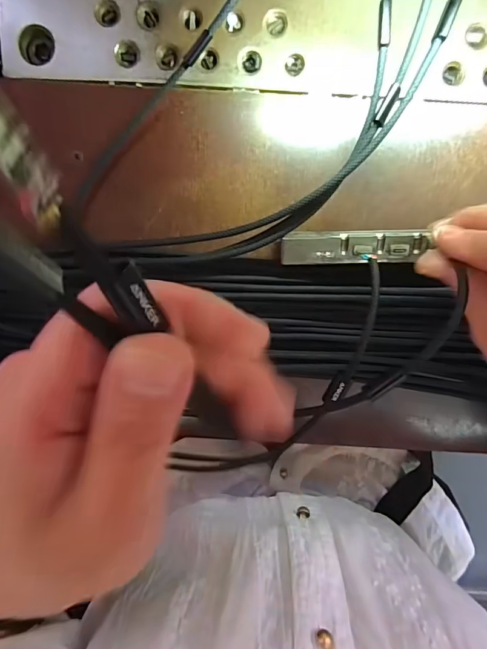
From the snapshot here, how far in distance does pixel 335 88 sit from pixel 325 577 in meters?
0.285

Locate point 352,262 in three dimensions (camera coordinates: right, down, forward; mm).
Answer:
(66, -38, 233)

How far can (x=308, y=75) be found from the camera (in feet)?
0.762

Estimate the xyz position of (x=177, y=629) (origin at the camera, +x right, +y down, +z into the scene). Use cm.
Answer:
(-3.4, 15.7, 19.7)

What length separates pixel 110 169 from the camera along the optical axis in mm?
239

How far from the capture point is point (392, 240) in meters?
0.231

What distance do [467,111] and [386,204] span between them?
7.2 centimetres

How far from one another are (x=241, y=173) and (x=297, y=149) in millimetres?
37

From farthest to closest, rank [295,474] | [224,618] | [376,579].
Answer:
[295,474], [376,579], [224,618]

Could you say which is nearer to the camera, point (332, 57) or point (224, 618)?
point (224, 618)

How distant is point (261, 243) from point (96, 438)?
16.8cm

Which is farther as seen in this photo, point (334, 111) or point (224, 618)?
point (334, 111)

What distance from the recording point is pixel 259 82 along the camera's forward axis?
0.233 m

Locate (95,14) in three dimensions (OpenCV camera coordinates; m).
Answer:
(-0.087, -0.183, 0.226)

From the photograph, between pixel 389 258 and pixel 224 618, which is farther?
pixel 389 258

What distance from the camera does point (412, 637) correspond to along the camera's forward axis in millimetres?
192

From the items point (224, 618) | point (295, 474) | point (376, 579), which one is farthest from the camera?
point (295, 474)

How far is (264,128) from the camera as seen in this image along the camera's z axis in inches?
9.31

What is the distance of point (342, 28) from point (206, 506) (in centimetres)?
34.0

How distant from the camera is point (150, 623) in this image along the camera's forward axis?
0.201 metres

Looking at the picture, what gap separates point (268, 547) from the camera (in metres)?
0.234

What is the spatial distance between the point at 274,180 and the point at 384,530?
0.251m

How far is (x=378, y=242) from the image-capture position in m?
0.231
